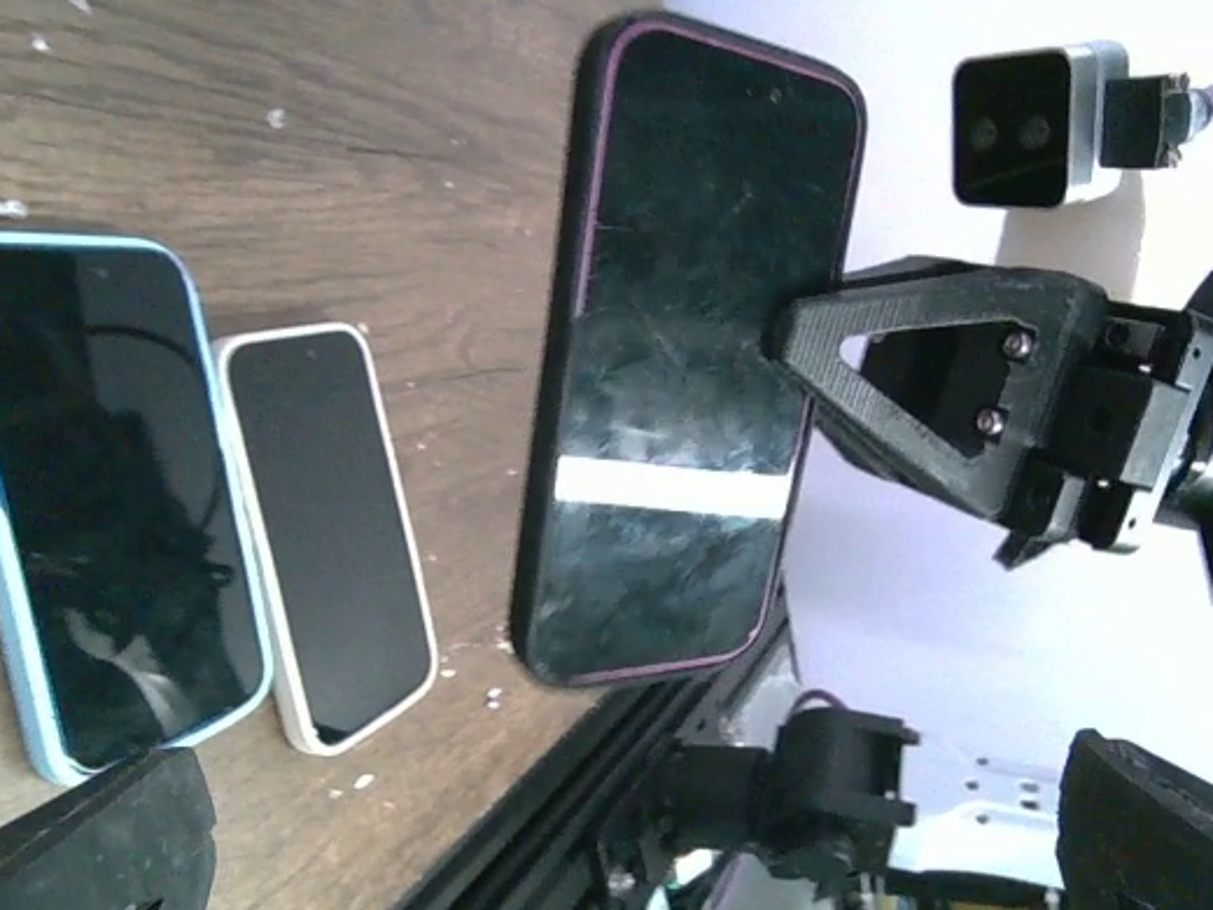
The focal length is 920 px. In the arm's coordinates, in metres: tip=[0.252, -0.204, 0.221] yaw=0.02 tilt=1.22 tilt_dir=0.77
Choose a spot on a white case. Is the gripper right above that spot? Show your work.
White case: pixel (295, 712)
Where the gripper would land: left of the picture
Error right in the picture ≈ 0.148 m
Error up in the picture ≈ 0.008 m
Picture right, in the arm's axes = (cos(yaw), sin(yaw)) = (cos(0.02), sin(0.02)) = (1.000, 0.020)
Picture up, in the arm's axes = (-sin(yaw), cos(yaw)) = (-0.020, 1.000)
Move = error right · picture right + error up · picture up = 0.148 · (1.000, 0.020) + 0.008 · (-0.020, 1.000) = (0.148, 0.011) m
New position = tip + move = (0.252, -0.204) + (0.148, 0.011) = (0.400, -0.193) m
Distance to move = √(0.148² + 0.011²) = 0.148 m
Lined up (within 0.02 m)? 0.148 ≥ 0.02, so no
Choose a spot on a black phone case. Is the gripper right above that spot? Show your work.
Black phone case: pixel (589, 106)
Where the gripper would land: left of the picture
Error right in the picture ≈ 0.046 m
Error up in the picture ≈ 0.124 m
Picture right, in the arm's axes = (cos(yaw), sin(yaw)) = (cos(0.02), sin(0.02)) = (1.000, 0.020)
Picture up, in the arm's axes = (-sin(yaw), cos(yaw)) = (-0.020, 1.000)
Move = error right · picture right + error up · picture up = 0.046 · (1.000, 0.020) + 0.124 · (-0.020, 1.000) = (0.044, 0.125) m
New position = tip + move = (0.252, -0.204) + (0.044, 0.125) = (0.296, -0.079) m
Distance to move = √(0.044² + 0.125²) = 0.133 m
Lined up (within 0.02 m)? 0.133 ≥ 0.02, so no
